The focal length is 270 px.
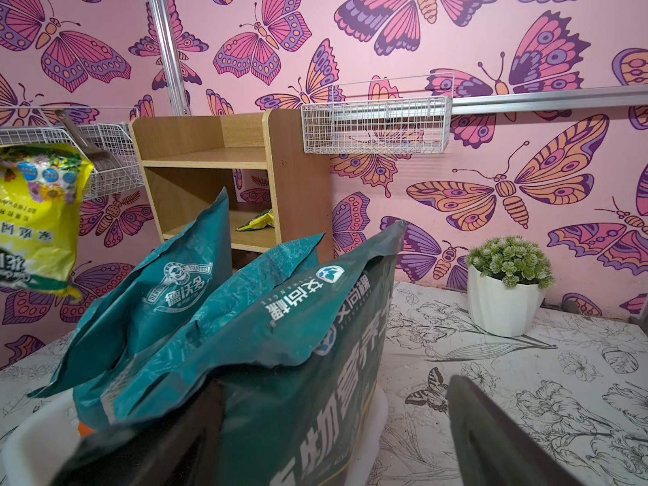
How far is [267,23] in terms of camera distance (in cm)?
68.6

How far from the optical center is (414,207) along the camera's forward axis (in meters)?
0.681

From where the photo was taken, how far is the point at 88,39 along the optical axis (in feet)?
2.174

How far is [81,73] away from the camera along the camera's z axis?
2.157ft

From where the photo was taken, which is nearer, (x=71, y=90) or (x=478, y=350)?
(x=478, y=350)

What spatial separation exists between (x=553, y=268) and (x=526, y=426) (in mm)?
369

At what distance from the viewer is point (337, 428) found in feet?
0.479

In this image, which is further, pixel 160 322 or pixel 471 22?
pixel 471 22

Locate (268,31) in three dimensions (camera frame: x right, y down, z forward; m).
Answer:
(-0.139, -0.500, 0.691)

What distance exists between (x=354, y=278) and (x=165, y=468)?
107 mm

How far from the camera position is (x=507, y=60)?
0.513 metres

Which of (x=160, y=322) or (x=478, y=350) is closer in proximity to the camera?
(x=160, y=322)

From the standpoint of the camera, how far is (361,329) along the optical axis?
0.529 ft

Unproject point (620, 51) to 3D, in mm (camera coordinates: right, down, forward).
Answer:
(511, -308, 444)

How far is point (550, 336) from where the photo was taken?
515mm

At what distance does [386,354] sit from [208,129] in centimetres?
65.8

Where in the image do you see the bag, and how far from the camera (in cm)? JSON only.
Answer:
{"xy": [16, 219], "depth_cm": 34.6}

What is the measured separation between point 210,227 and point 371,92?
1.663ft
